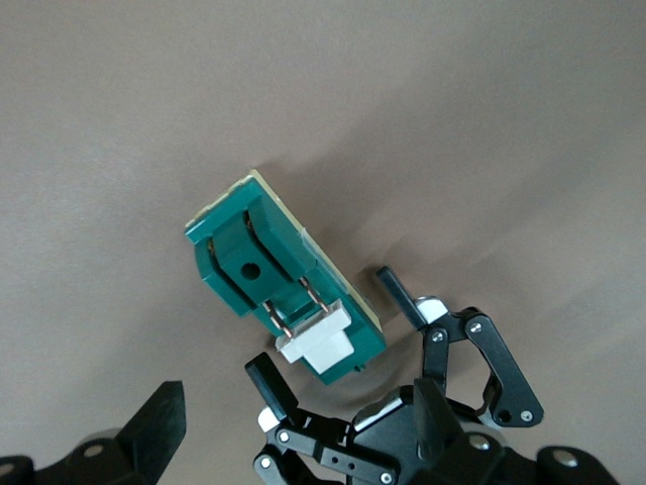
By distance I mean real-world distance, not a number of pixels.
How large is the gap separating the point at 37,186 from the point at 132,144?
0.054 meters

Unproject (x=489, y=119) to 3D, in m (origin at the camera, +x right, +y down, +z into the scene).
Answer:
(0.085, -0.065, 0.202)

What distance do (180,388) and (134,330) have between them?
0.106 m

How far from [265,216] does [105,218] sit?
9.7cm

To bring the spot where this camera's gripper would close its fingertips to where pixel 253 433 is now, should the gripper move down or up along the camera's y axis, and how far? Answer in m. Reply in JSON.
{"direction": "down", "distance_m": 0.073}

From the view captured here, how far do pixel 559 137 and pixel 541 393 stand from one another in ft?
0.594

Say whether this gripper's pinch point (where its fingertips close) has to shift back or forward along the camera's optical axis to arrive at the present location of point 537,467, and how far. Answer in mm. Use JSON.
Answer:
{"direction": "back", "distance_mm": 66}

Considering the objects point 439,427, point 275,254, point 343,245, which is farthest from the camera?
point 343,245

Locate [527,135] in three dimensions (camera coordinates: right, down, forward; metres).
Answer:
(0.108, -0.058, 0.207)

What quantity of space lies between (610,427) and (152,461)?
333 millimetres

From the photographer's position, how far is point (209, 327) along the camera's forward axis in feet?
0.773

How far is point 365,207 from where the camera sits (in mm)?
215

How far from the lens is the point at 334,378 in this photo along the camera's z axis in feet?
0.724

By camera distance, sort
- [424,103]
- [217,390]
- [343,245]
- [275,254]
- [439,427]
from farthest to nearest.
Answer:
[217,390]
[343,245]
[424,103]
[275,254]
[439,427]

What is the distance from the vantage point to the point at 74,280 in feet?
0.713

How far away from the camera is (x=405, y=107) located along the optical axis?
0.646 feet

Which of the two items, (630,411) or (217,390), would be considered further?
(630,411)

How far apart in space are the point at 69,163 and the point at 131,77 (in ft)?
0.179

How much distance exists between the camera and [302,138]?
199 millimetres

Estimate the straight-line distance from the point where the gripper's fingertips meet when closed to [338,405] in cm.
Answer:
11.8

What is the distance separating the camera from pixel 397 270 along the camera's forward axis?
0.232 metres

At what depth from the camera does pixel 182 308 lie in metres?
0.229

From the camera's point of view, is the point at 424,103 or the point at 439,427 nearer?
the point at 439,427

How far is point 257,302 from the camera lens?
0.581 ft

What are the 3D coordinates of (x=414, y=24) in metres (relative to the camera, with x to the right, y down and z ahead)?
(0.042, -0.103, 0.183)

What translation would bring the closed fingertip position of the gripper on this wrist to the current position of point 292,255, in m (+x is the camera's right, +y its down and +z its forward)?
(-0.004, -0.055, 0.008)

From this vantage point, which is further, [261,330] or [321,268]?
[261,330]
